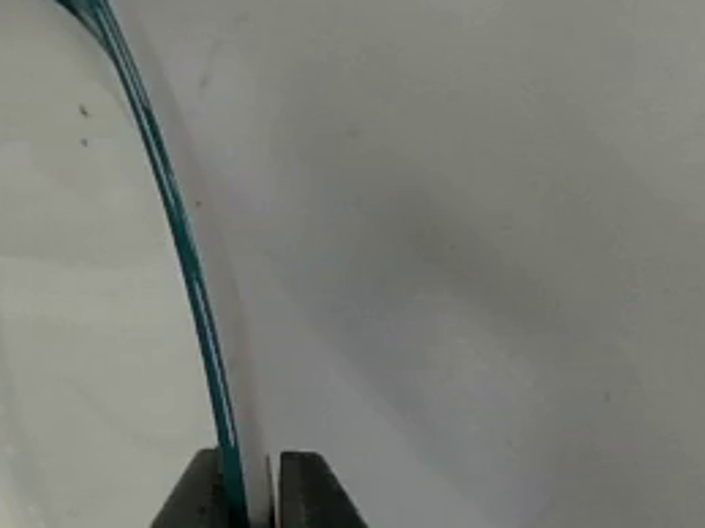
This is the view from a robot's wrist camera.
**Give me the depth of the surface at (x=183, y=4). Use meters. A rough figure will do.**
about 0.53 m

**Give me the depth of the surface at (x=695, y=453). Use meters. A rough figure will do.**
about 0.36 m

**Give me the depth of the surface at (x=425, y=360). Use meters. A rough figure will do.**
about 0.42 m

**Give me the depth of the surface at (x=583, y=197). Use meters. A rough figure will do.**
about 0.39 m

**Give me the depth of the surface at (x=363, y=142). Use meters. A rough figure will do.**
about 0.45 m

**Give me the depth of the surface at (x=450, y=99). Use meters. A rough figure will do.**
about 0.43 m

